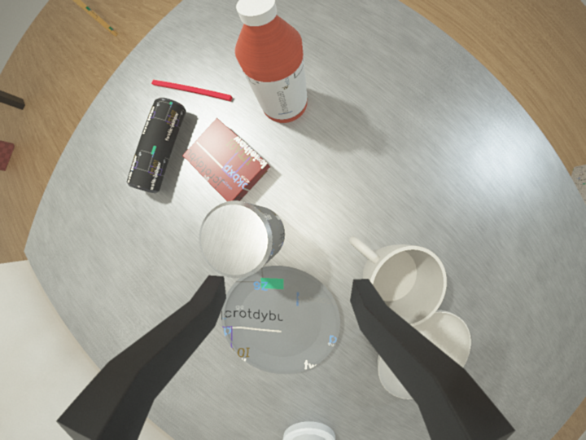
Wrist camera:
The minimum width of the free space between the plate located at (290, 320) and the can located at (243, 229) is 0.7 cm.
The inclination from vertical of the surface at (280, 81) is 0 deg.
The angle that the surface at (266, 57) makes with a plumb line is 27 deg.
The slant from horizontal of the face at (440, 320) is 32 deg.
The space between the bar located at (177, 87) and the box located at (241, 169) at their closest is 3.6 cm.
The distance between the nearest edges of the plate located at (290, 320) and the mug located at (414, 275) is 4.1 cm.
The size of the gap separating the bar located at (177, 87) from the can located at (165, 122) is 3.1 cm.
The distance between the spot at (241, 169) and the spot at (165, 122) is 13.0 cm.
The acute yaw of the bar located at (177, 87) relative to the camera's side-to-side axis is 21 deg.
